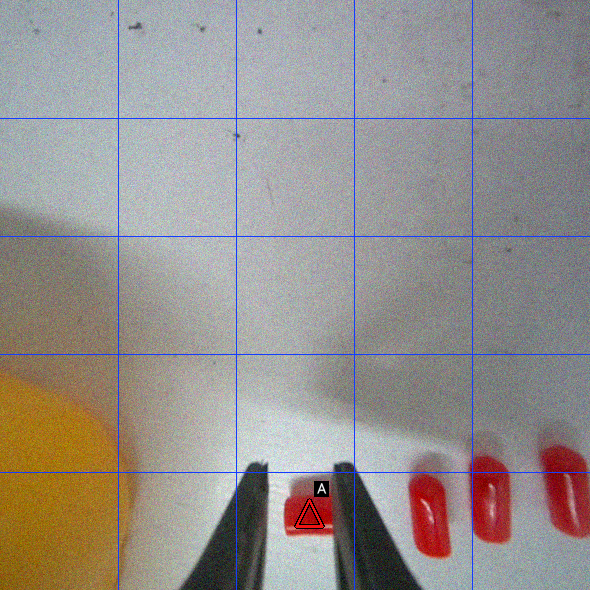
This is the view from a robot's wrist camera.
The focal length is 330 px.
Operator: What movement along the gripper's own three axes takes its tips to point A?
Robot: 6 mm to the right; 34 mm down; 13 mm forward.
